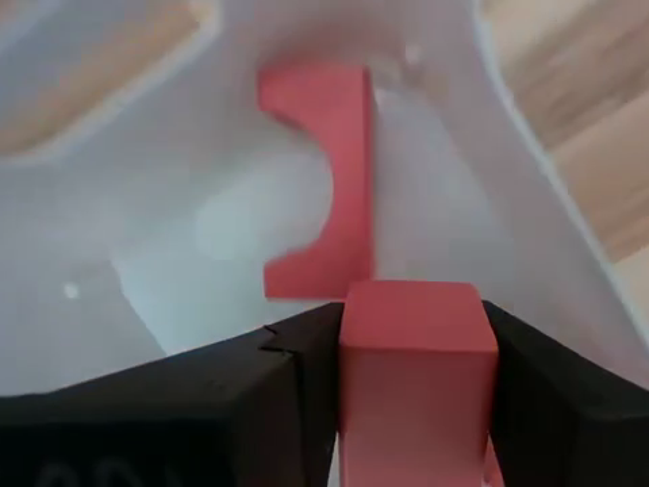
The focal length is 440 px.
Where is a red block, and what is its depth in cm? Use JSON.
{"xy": [418, 337], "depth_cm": 8.3}
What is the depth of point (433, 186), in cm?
15.4
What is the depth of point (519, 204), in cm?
15.4
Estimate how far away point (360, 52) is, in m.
0.150
